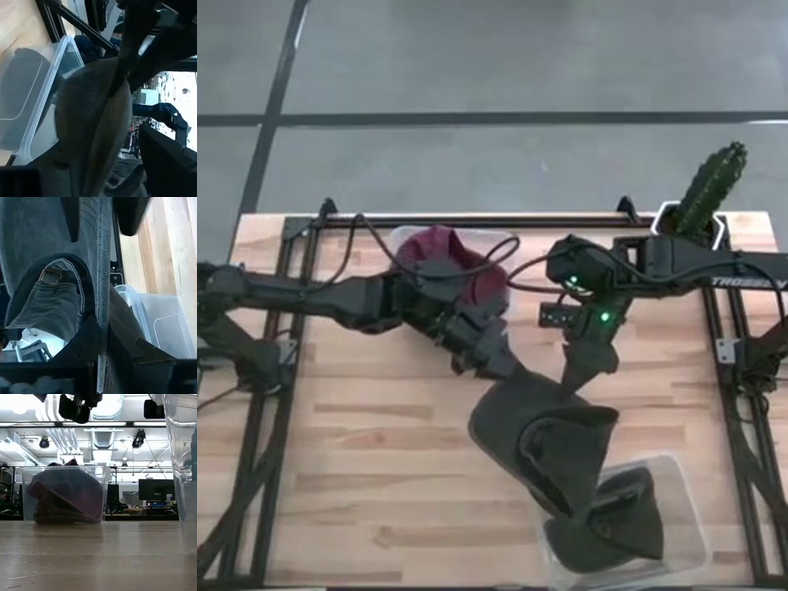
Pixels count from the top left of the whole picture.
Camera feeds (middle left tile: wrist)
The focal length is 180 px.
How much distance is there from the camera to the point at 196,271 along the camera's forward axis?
334 mm

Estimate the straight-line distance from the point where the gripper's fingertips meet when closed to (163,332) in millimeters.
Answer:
236

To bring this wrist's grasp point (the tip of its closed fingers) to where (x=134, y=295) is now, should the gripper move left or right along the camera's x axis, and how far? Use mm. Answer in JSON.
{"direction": "right", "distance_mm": 50}

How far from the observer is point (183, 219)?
0.35 meters

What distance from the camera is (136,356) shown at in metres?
0.06

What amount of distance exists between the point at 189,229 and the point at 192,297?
12.9 cm

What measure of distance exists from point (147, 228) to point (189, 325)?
9.23 inches

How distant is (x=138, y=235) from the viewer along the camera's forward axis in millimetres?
446

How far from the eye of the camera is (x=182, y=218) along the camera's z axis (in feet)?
1.16

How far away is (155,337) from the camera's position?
0.29 metres

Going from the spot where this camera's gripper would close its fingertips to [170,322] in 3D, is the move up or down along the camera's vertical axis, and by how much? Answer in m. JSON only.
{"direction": "down", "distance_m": 0.033}

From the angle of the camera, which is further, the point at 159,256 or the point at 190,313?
the point at 159,256

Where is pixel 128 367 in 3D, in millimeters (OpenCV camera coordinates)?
(10, 25, 62)

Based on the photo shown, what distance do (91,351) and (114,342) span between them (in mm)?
17

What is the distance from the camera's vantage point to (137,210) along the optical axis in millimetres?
105

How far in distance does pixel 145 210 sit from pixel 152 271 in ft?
1.05

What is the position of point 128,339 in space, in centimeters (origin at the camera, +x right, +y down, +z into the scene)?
(1.2, 1.8, 7.4)

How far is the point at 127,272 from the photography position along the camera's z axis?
1.569 ft

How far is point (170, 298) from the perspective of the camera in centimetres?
37.1

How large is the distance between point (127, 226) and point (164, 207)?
1.088 feet

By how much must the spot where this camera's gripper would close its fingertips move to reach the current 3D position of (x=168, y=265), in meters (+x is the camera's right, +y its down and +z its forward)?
(0.141, -0.082, 0.270)

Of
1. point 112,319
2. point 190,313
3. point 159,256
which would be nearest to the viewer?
point 112,319

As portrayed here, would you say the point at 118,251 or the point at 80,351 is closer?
the point at 80,351

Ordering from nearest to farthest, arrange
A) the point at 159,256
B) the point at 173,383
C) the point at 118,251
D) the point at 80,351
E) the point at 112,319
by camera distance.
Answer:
1. the point at 173,383
2. the point at 80,351
3. the point at 112,319
4. the point at 159,256
5. the point at 118,251

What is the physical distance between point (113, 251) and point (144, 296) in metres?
0.25

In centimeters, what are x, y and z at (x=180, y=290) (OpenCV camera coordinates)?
(16.0, -1.0, 35.9)

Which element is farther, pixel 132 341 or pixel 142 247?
pixel 142 247
